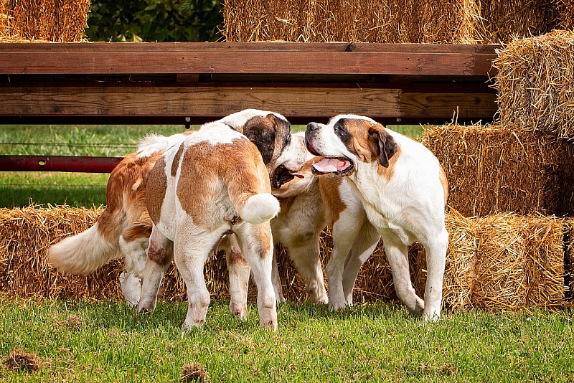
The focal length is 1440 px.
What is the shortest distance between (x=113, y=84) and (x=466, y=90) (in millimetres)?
3553

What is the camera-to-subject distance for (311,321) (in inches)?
384

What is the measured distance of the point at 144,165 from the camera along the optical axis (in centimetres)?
1091

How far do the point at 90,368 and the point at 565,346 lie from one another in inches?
109

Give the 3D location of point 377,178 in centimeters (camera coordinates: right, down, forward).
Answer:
(62, -9, 988)

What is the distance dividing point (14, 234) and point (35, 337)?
3.17m

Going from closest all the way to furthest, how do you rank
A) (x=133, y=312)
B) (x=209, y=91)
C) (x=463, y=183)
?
(x=133, y=312) → (x=463, y=183) → (x=209, y=91)

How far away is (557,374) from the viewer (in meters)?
7.29

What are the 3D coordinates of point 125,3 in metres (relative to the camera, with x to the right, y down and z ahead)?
(-2.63, -3.06, 23.42)

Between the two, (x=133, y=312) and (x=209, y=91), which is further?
(x=209, y=91)

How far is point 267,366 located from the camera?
7.49m

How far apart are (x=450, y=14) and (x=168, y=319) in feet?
20.6

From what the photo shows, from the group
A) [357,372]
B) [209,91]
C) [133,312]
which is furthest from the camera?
[209,91]

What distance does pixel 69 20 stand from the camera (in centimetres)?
1556

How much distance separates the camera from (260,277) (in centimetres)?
841

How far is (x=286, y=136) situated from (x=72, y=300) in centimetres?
274

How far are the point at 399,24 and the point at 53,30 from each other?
147 inches

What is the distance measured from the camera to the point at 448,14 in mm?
14641

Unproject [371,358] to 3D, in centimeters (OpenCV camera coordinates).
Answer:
(46, 91, 780)

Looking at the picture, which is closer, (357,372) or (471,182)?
(357,372)

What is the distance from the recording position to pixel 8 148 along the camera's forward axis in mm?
31734

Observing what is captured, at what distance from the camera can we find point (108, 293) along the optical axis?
11.8 metres

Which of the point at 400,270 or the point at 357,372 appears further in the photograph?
the point at 400,270
